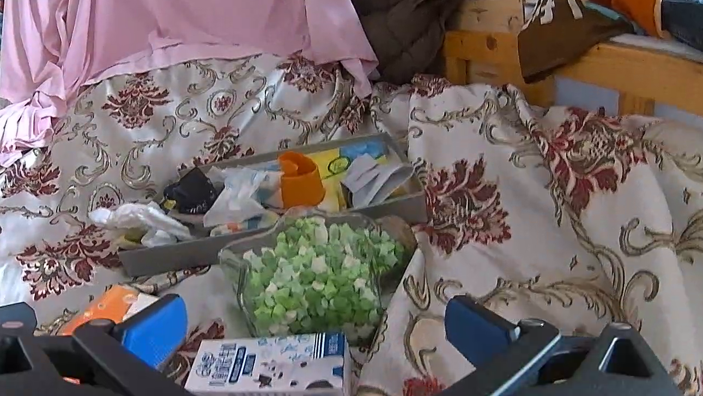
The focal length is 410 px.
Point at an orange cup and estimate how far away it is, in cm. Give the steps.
Pixel: (300, 177)
Endpoints: (280, 180), (320, 177)
Size in the image = sqrt((320 - 280)^2 + (180 - 177)^2) = 40 px
Actual size ≈ 4.3 cm
Distance = focal length * actual size / size in the image = 410 * 4.3 / 40 = 44.1 cm
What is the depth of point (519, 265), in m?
0.32
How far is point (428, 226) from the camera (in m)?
0.39
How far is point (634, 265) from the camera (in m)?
0.21
